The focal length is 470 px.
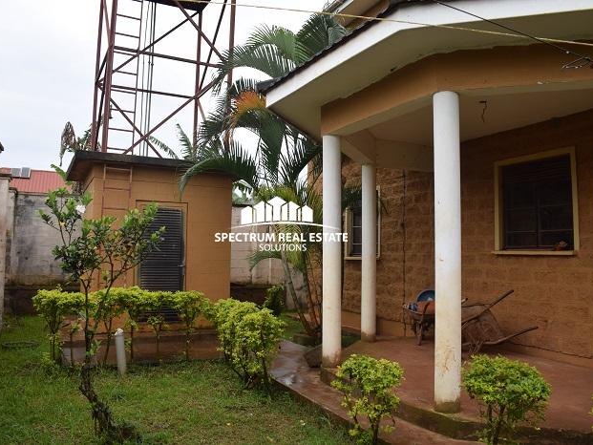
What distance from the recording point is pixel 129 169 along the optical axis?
7.87 metres

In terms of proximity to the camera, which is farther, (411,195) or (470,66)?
(411,195)

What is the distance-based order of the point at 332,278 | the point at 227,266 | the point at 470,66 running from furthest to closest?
1. the point at 227,266
2. the point at 332,278
3. the point at 470,66

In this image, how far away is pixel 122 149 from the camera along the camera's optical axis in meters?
8.86

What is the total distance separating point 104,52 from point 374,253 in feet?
23.0

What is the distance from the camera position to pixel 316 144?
22.7 ft

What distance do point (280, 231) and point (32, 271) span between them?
746 centimetres

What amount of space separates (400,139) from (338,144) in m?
1.64

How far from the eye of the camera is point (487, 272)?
6.41 metres

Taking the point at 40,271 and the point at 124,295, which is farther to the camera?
the point at 40,271

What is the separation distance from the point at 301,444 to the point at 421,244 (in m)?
4.30

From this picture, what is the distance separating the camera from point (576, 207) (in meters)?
5.44

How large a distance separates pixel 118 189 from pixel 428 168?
5010mm

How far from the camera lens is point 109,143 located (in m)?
8.92

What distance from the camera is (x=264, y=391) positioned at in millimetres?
5133

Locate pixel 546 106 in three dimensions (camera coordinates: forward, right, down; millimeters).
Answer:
(5232, 2739, -1272)

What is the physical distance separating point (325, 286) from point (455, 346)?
69.8 inches

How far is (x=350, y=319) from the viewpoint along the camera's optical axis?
8.72 meters

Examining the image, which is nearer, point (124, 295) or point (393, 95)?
point (393, 95)

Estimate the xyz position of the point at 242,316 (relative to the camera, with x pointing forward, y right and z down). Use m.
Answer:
(5.24, -0.61, 1.05)

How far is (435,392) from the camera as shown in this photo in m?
3.87

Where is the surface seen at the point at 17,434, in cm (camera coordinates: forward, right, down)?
(389, -235, 178)

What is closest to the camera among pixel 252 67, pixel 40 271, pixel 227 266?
pixel 252 67
